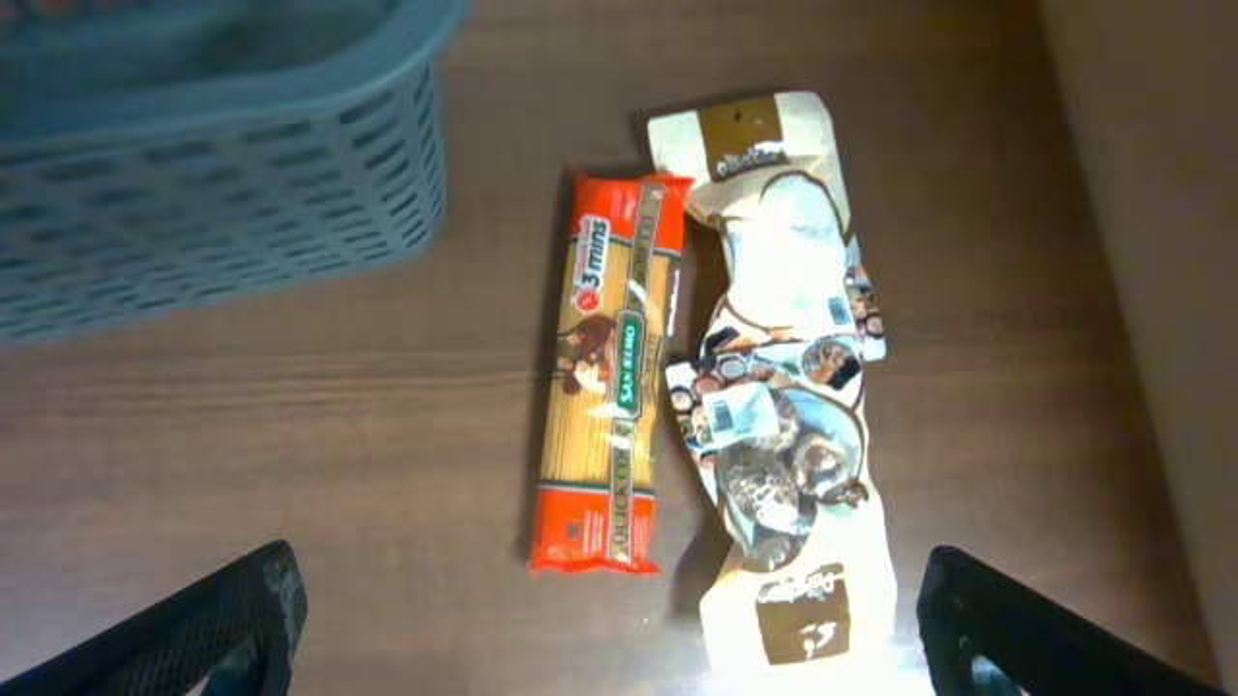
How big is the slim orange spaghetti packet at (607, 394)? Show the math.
Actual size ≈ 28.0 cm
Opposite edges: (593, 568), (626, 181)
Size in pixels = √((626 − 593)² + (568 − 181)²) = 388 px
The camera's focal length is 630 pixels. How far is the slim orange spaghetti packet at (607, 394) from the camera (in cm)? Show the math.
Distance = focal length × actual size ÷ size in pixels = 630 × 28.0 ÷ 388 = 45.5 cm
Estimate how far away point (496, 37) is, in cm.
53.6
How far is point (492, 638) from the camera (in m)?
0.438
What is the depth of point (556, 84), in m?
0.533
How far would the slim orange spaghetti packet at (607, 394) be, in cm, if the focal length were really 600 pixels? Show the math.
Distance = focal length × actual size ÷ size in pixels = 600 × 28.0 ÷ 388 = 43.3 cm
